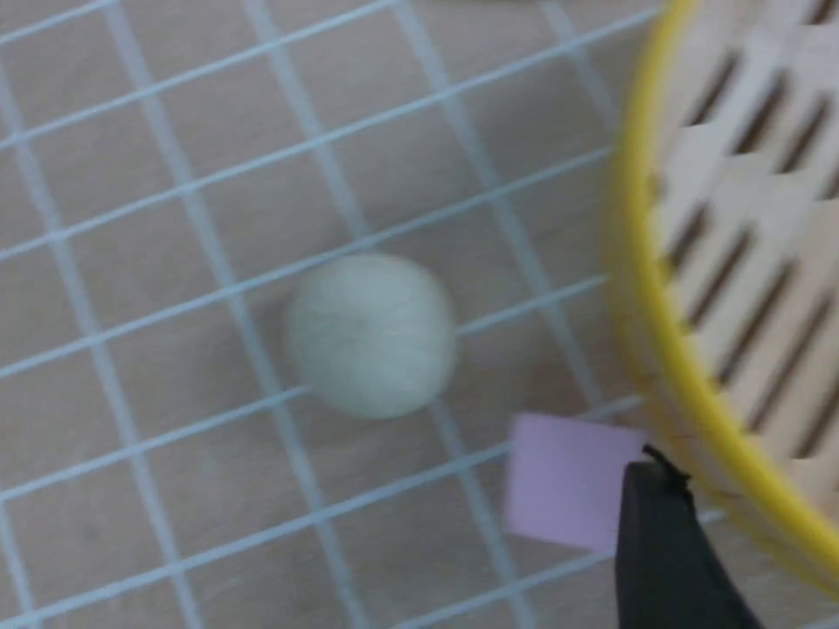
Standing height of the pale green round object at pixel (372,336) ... 2.6 cm
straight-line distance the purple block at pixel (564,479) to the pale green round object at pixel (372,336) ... 6.5 cm
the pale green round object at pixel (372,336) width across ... 4.9 cm
